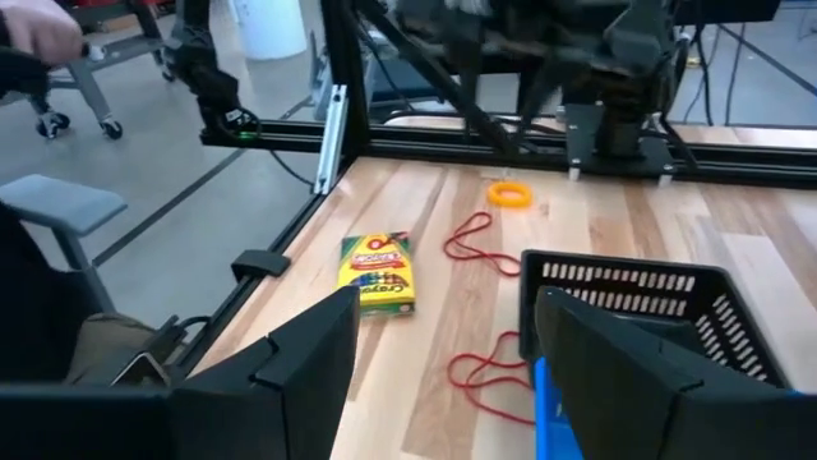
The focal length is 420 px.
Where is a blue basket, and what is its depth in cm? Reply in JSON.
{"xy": [559, 442], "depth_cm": 27.1}
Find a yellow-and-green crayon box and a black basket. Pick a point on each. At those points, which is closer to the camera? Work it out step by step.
Yellow-and-green crayon box: at (375, 254), depth ≈ 42.5 cm
Black basket: at (665, 294), depth ≈ 33.6 cm
Compare the depths: 33.6 < 42.5
Answer: black basket
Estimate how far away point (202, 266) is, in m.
1.74
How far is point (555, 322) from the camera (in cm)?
9.2
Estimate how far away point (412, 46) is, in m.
0.51
